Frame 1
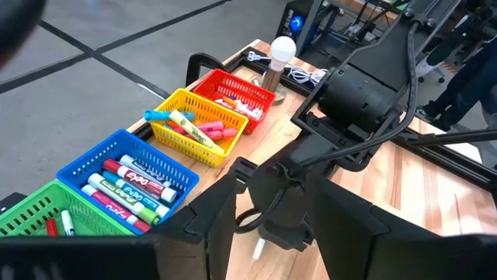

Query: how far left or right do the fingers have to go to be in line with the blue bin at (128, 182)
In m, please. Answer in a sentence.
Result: The lateral offset of the blue bin at (128, 182) from the gripper fingertips is 0.194 meters left.
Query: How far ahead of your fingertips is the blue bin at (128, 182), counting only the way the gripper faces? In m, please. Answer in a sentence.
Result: In the gripper's forward direction, the gap from the tips to the blue bin at (128, 182) measures 0.237 meters.
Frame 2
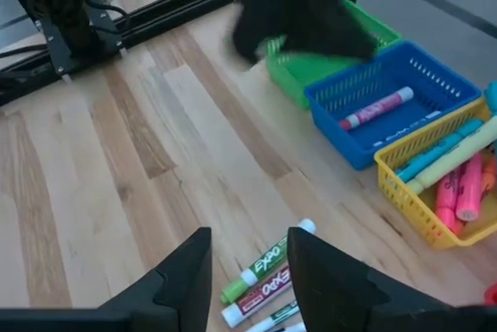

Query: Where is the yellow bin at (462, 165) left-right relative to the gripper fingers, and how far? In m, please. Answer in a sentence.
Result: Taken left-right from the claw, the yellow bin at (462, 165) is located 0.242 meters right.
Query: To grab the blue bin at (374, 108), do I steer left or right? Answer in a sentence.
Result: To reach the blue bin at (374, 108), the hand has to go right.
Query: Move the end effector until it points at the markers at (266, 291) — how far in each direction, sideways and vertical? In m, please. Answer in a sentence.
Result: Before approaching the markers at (266, 291), the arm must first move 0.035 meters right and 0.152 meters down.
